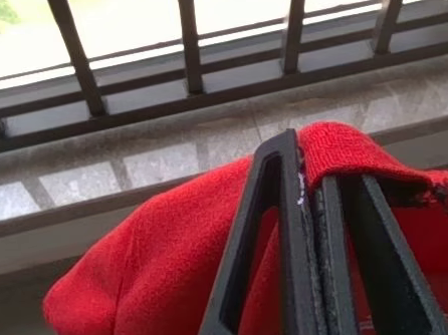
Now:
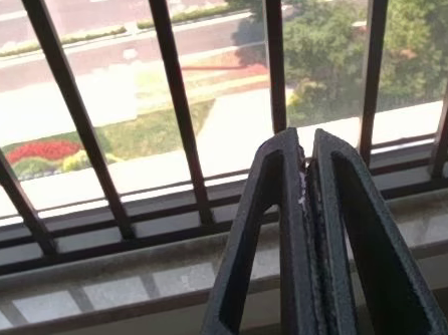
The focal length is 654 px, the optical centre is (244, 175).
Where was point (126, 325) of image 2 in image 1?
[5, 243]
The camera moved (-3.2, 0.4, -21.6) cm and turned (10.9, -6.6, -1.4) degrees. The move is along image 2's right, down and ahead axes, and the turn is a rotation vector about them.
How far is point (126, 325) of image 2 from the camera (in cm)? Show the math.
Same point in image 1: (5, 243)
Lens distortion: small
With the camera's turn undone = (5, 243) rotated by (-10.9, 6.6, 1.4) degrees = (77, 363)
Shift in x = 77 - 126 = -49 px
Pixels from centre = 77 - 244 = -167 px
Depth = (focal length * move right - pixels from centre * move ahead) / shift = (654 * (-3.2) - (-167) * (-21.6)) / (-49) = (-2092.8 - 3607.2) / (-49) = -5700 / (-49) = 116.3 cm
